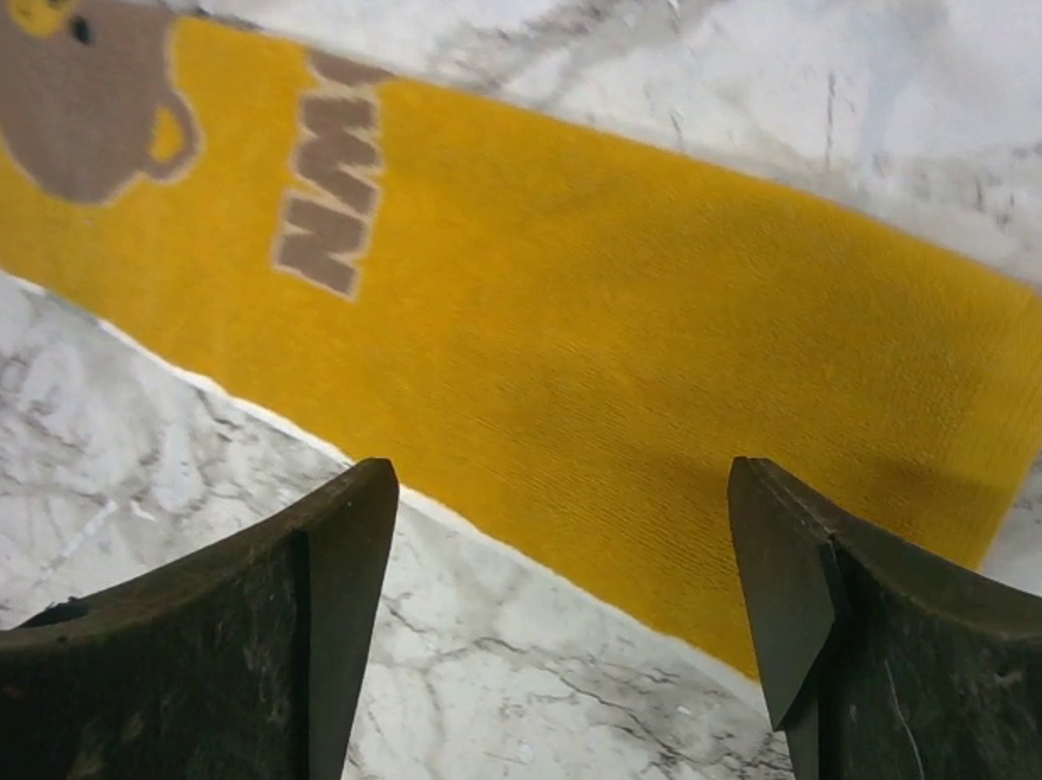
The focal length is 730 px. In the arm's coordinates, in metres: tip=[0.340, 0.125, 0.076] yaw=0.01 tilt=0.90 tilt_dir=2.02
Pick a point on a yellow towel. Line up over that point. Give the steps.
Yellow towel: pixel (553, 315)
Spot straight below the gripper: (662, 433)
Error right in the picture ≈ -0.033 m
Error up in the picture ≈ 0.031 m
Picture right, in the arm's axes = (cos(yaw), sin(yaw)) = (cos(0.01), sin(0.01)) = (1.000, 0.010)
Picture up, in the arm's axes = (-sin(yaw), cos(yaw)) = (-0.010, 1.000)
Move = error right * picture right + error up * picture up = -0.033 * (1.000, 0.010) + 0.031 * (-0.010, 1.000) = (-0.033, 0.031) m
New position = tip + move = (0.340, 0.125) + (-0.033, 0.031) = (0.307, 0.156) m
Distance to move = sqrt((-0.033)^2 + 0.031^2) = 0.045 m
Lined up before the move (within 0.02 m)? 0.045 >= 0.02, so no
